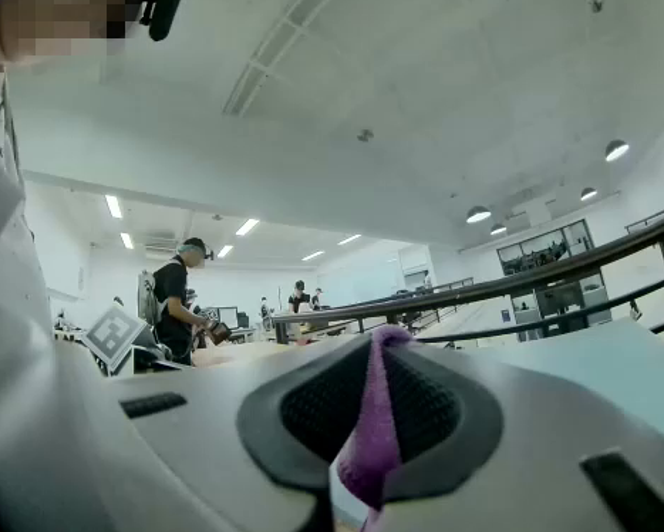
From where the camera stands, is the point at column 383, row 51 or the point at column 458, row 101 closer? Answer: The point at column 383, row 51
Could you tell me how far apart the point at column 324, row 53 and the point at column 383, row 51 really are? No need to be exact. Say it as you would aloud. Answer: Two feet
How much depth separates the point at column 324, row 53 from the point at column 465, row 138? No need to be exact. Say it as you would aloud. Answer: Three feet
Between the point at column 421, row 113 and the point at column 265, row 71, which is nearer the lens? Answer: The point at column 265, row 71
